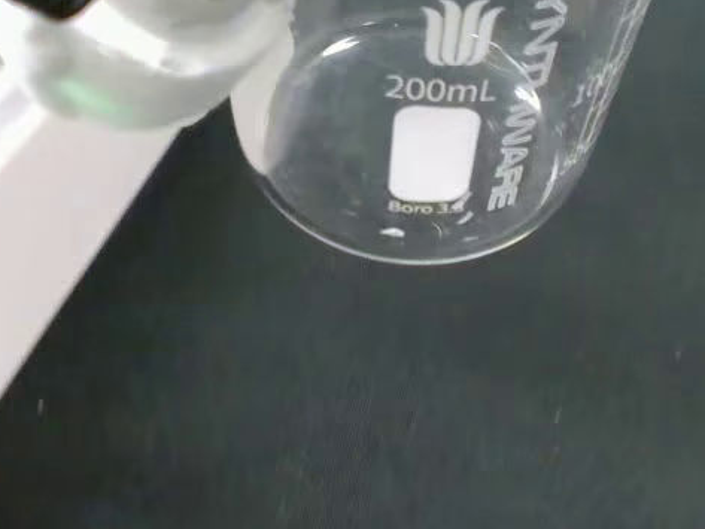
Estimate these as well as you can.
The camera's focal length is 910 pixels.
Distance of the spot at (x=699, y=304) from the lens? 9.3 inches
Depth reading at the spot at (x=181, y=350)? 8.3 inches
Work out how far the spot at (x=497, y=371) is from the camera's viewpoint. 8.5 inches
